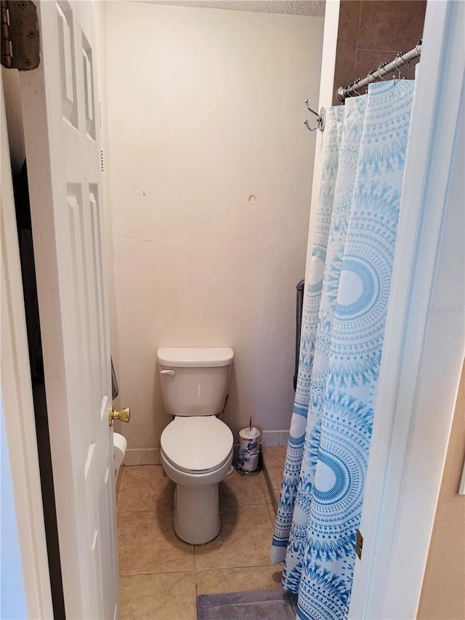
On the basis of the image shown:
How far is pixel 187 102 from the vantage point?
207 centimetres

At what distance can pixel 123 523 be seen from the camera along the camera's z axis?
2076 mm

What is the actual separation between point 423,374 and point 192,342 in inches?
72.0

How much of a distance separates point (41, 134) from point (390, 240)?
33.9 inches

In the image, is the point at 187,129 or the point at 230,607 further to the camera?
the point at 187,129

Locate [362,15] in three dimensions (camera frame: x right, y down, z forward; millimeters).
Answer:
(450, -1015, 1475)

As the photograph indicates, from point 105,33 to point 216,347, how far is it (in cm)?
161

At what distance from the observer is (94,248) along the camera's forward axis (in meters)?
1.04

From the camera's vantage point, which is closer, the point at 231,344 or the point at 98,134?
the point at 98,134

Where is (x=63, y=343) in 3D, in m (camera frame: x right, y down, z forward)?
(-0.27, 0.05, 0.69)

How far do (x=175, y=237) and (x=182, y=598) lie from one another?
1.61 metres

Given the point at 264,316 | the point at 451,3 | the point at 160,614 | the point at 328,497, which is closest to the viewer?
the point at 451,3

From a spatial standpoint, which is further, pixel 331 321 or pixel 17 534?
pixel 331 321

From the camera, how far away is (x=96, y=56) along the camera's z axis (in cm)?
110

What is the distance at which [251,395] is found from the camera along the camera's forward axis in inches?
98.7

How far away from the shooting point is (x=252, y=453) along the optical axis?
96.3 inches

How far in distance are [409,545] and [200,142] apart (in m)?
1.93

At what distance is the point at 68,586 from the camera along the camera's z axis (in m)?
0.81

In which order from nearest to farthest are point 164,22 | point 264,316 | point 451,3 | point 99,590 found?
point 451,3, point 99,590, point 164,22, point 264,316

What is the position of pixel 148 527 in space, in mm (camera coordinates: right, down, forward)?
(-404, 1046, 2059)

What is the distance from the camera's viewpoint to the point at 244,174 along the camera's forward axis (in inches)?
86.2

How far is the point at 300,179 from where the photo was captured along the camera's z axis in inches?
88.0

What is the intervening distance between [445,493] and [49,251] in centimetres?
71
